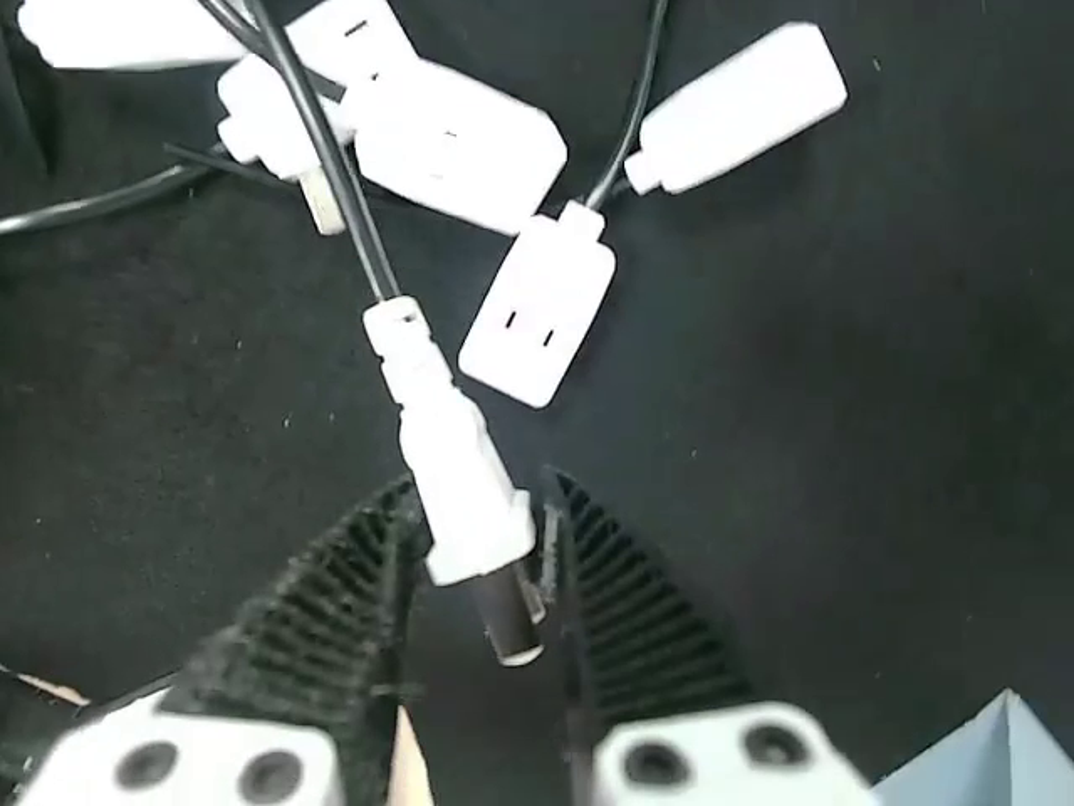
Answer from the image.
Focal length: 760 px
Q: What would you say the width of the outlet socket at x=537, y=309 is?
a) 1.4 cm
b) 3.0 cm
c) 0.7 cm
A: b
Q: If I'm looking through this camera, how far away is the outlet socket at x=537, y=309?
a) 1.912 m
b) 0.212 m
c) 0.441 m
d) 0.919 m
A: b
